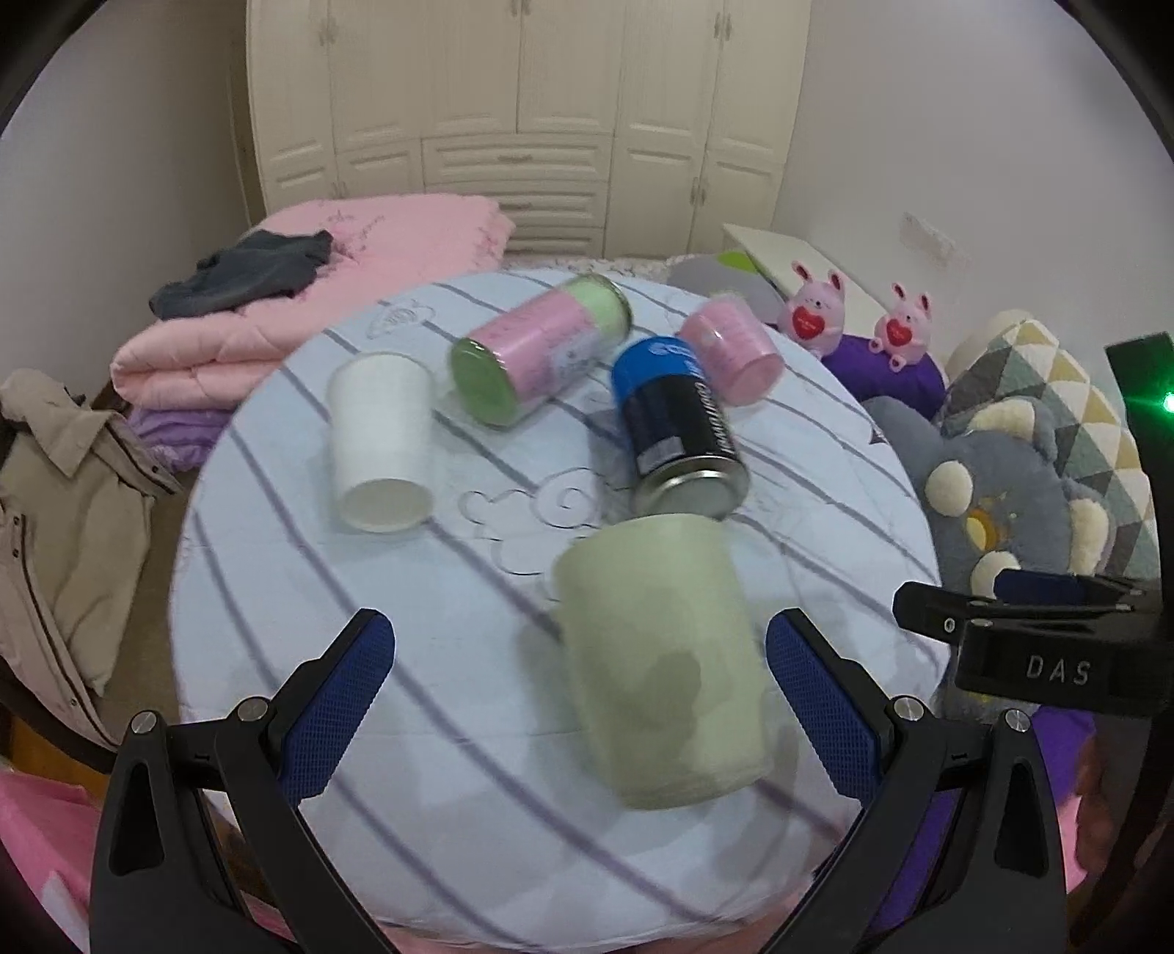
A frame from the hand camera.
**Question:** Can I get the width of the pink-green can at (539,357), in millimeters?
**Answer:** 64 millimeters

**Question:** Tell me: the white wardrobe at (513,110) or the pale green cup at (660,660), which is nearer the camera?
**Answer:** the pale green cup

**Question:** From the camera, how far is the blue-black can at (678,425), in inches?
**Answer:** 8.9 inches

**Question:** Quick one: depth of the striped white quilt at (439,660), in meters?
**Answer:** 0.193 meters

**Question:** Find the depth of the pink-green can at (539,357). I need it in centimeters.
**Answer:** 27.2 centimeters

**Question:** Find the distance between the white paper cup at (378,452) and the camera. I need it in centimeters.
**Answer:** 21.0 centimeters

